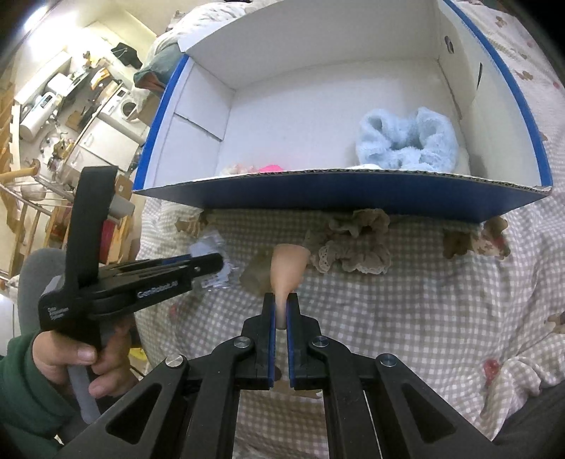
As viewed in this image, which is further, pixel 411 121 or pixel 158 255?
pixel 158 255

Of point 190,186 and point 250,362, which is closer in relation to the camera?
point 250,362

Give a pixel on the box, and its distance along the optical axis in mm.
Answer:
[339, 192], 127 mm

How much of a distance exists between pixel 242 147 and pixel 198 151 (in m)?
0.062

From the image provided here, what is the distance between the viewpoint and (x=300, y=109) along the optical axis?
0.235 meters

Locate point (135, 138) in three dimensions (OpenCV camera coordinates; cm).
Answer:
(-188.1, -137.7, 208.9)

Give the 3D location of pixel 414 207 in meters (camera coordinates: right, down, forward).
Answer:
(0.096, -0.027, 0.133)

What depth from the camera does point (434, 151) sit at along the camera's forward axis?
124 mm

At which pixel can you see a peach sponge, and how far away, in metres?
[288,270], 0.123 metres

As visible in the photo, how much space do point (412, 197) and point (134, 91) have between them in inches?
39.45

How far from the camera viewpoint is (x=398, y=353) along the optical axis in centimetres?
11.8

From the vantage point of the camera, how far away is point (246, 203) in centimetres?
20.7

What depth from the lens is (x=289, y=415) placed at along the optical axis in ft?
0.466

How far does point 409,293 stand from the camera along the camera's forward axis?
137 mm

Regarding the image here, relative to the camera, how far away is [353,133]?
20.1cm

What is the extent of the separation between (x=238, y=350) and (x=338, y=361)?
0.115ft

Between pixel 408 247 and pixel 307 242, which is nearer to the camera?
pixel 408 247

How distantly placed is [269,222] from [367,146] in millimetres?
122

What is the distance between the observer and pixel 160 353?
22.2 centimetres
